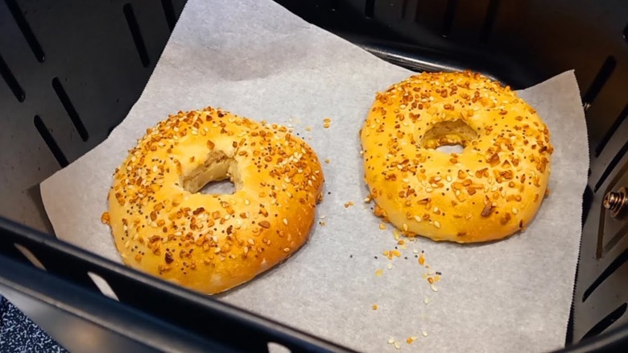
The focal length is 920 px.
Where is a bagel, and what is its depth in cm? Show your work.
Pixel: (213, 221)
Opposite edges: (105, 222), (321, 176)
Span in the image = sqrt((321 - 105)^2 + (222 - 176)^2) = 221 px
Physical span ≈ 9.6 cm
Distance from the camera = focal length * physical span / span in the image = 920 * 9.6 / 221 = 40.0 cm
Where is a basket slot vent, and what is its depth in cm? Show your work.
Pixel: (70, 109)
Opposite edges: (53, 78), (86, 140)
Span in the image = sqrt((86 - 53)^2 + (140 - 78)^2) = 70 px
Physical span ≈ 3.4 cm
Distance from the camera = focal length * physical span / span in the image = 920 * 3.4 / 70 = 44.7 cm
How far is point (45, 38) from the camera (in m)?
0.43
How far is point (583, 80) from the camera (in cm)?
44.6
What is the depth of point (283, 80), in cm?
46.4
